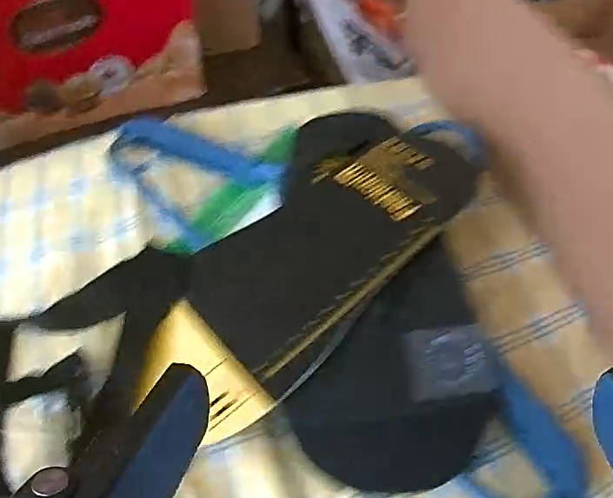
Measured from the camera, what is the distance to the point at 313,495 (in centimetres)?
20.9

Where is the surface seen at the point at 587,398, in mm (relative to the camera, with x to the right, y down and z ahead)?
(132, 74, 227)

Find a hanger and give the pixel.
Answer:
[517, 448]

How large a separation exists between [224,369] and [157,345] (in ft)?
0.119

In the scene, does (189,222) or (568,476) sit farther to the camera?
(189,222)

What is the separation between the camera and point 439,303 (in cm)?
23.2

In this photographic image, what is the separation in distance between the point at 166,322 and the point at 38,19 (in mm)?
444

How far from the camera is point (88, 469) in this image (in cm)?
7.5

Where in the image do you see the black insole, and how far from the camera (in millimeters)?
[352, 205], 265 millimeters

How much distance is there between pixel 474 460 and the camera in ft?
0.702

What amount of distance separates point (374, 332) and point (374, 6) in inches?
23.60

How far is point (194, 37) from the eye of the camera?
60.2 centimetres

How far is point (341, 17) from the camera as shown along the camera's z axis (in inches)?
26.46

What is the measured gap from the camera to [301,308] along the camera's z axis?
0.234 m

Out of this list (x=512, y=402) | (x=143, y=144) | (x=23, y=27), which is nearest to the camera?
(x=512, y=402)

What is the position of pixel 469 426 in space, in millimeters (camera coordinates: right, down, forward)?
(64, 72, 202)

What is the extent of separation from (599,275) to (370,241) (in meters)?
0.123

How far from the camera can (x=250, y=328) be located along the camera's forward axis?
0.761 feet
